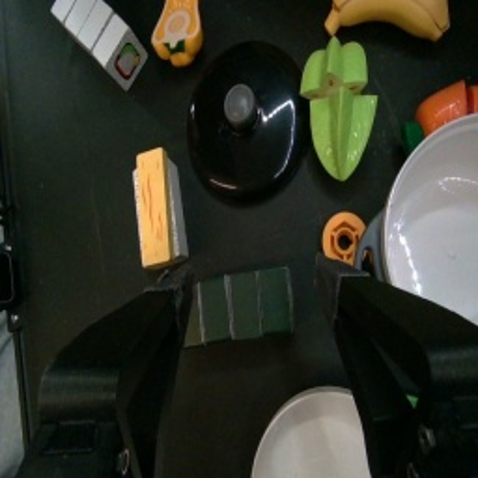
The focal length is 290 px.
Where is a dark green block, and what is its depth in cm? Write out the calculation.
Pixel: (243, 288)
Endpoints: (233, 307), (259, 304)
Span in the image = √((259 − 233)² + (307 − 304)²) = 26 px
Real span ≈ 2.0 cm
Depth = focal length × real span ÷ span in the image = 290 × 2.0 ÷ 26 = 22.3 cm
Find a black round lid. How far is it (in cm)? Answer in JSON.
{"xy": [247, 120], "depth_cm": 24.9}
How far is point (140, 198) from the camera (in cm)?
26.4
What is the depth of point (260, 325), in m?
0.22
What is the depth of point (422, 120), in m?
0.22
